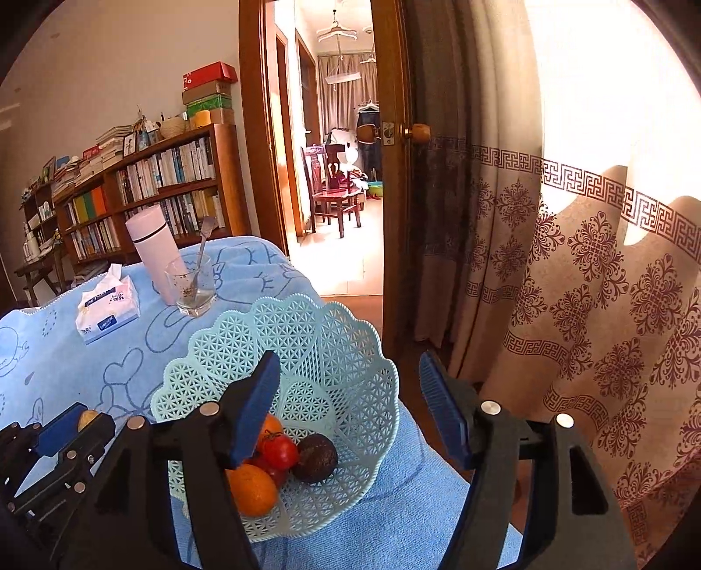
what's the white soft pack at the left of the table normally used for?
wiping hands or surfaces
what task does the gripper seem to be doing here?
It seems to be moving fruit and vegetables into or out of a basket.
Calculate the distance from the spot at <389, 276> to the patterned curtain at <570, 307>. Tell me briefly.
From the spot at <389, 276> to the patterned curtain at <570, 307> it is 0.486 meters.
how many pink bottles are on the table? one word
One
